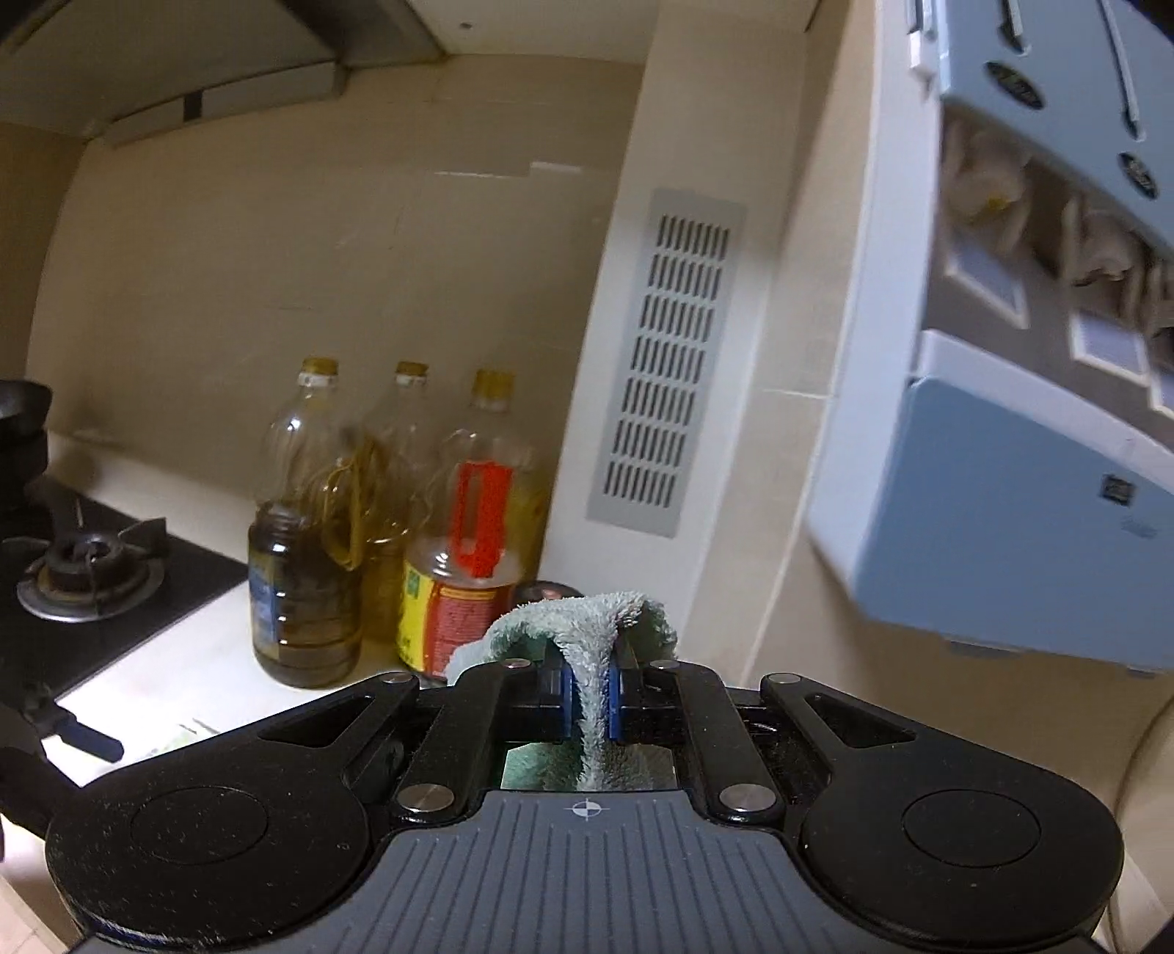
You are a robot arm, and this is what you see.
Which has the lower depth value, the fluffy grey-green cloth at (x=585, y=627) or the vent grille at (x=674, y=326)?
The fluffy grey-green cloth sits closer.

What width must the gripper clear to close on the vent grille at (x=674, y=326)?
Something like 8 cm.

